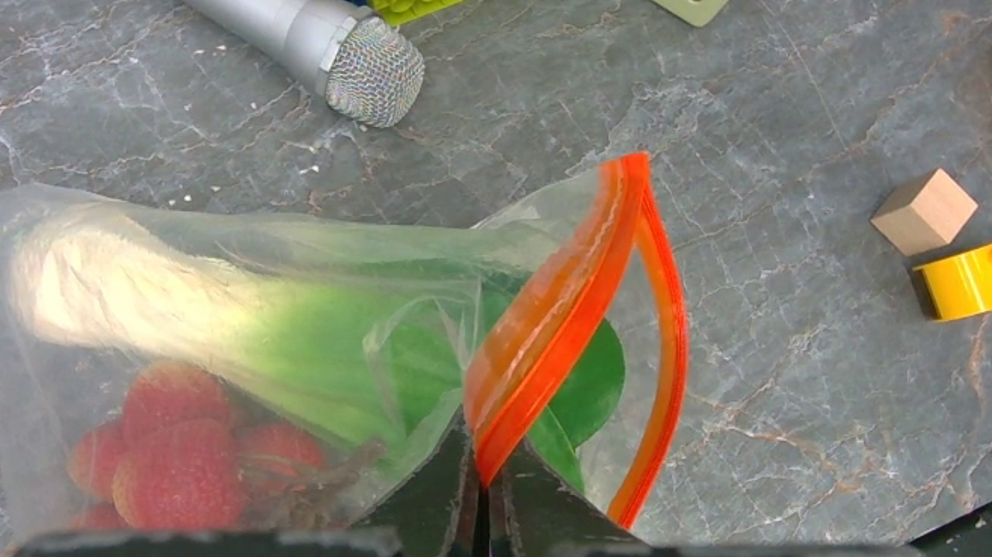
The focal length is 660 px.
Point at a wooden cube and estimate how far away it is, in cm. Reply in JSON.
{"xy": [924, 212], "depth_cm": 33.7}
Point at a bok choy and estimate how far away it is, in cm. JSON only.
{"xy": [298, 335], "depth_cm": 26.9}
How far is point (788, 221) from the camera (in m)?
0.36
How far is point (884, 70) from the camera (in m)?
0.38
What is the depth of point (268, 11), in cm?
28.6
